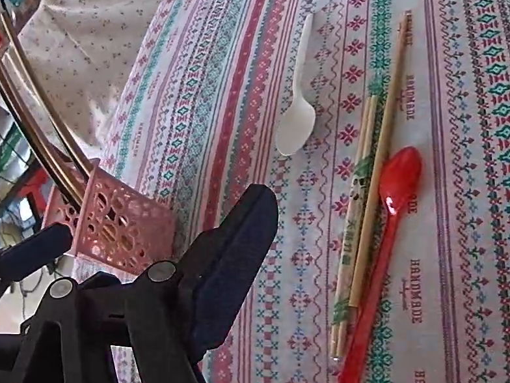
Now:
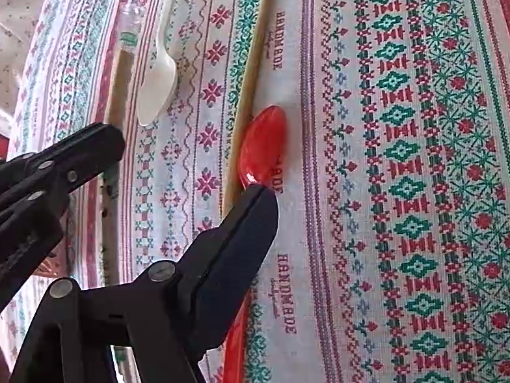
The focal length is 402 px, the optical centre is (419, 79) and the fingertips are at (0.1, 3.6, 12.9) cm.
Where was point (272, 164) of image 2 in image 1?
[409, 191]
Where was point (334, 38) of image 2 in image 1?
[458, 98]
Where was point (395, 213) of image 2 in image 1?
[509, 226]
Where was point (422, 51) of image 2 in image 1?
out of view
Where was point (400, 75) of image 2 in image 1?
out of view
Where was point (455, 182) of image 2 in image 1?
out of view
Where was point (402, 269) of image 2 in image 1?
out of view
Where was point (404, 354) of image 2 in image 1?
out of view
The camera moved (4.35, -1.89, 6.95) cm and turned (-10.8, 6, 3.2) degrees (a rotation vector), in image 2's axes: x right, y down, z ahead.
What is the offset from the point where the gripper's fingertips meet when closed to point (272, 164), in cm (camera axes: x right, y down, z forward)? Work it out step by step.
Match in image 1: (409, 191)
Lens distortion: too large to triangulate
Depth by eye ≈ 18.9 cm
Right of the camera ≈ -7.4 cm
Down from the camera ≈ 4.2 cm
Offset = (right, down, depth) − fingertips = (-7.4, 4.2, 18.9) − (0.1, 3.6, 12.9) = (-7.5, 0.6, 6.0) cm
Is that point where the fingertips would close? no
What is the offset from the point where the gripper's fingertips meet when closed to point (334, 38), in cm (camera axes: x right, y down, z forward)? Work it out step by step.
Match in image 1: (458, 98)
Lens distortion: small
With the camera's turn undone = (458, 98) rotated by (10.8, -6, -3.2) degrees = (415, 21)
Disparity in x = 415 − 334 = 81 px
Pixels from centre = 415 − 419 = -4 px
Depth = (focal length × move right − pixels from centre × move ahead) / disparity = (402 × 4.35 − (-4) × 6.95) / 81 = (1748.7 − (-27.8)) / 81 = 1776.5 / 81 = 21.9 cm
Right of the camera ≈ -4.8 cm
Down from the camera ≈ -2.3 cm
Offset = (right, down, depth) − fingertips = (-4.8, -2.3, 21.9) − (0.1, 3.6, 12.9) = (-4.9, -5.9, 9.0) cm
Is that point where the fingertips would close? no
